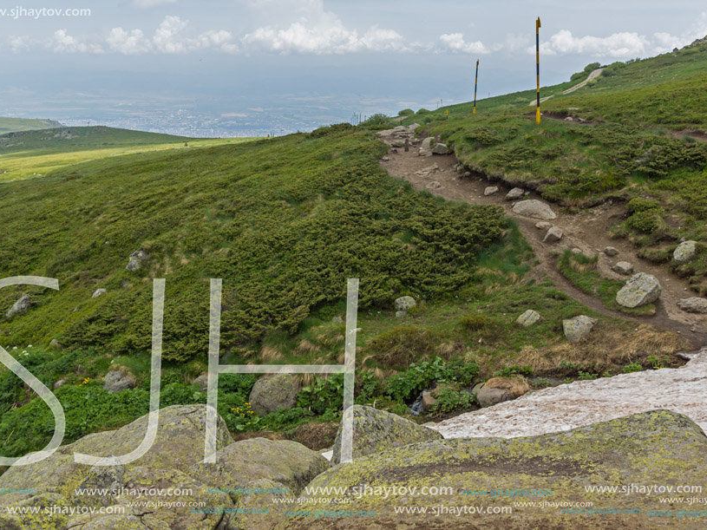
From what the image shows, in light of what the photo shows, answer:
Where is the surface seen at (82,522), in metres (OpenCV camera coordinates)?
(-3.31, 3.15, 5.22)

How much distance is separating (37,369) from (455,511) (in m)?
20.3

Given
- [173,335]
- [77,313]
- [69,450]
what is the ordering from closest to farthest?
1. [69,450]
2. [173,335]
3. [77,313]

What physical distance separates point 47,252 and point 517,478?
128 feet

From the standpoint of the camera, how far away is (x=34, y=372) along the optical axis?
60.6 feet

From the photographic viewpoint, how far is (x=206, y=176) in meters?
42.7

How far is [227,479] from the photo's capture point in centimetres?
728

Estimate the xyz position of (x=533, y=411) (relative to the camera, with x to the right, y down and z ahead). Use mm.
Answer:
(5304, 4320, 12315)

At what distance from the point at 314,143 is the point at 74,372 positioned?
112ft

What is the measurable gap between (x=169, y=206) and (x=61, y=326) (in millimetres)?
14955

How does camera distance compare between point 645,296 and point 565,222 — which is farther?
point 565,222

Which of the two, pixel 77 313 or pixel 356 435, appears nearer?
pixel 356 435

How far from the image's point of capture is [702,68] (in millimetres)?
52893

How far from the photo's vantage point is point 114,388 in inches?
676

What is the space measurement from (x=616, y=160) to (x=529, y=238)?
28.8 feet

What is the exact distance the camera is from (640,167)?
77.8ft

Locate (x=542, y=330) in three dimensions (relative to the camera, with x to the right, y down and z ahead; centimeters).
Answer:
(744, 255, 1641)

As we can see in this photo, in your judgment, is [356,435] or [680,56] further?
[680,56]

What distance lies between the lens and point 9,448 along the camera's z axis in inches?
556

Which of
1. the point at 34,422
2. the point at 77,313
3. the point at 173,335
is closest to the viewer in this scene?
the point at 34,422

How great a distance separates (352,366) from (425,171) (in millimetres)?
20249

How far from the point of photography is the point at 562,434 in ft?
20.6

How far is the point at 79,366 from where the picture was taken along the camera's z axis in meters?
18.7
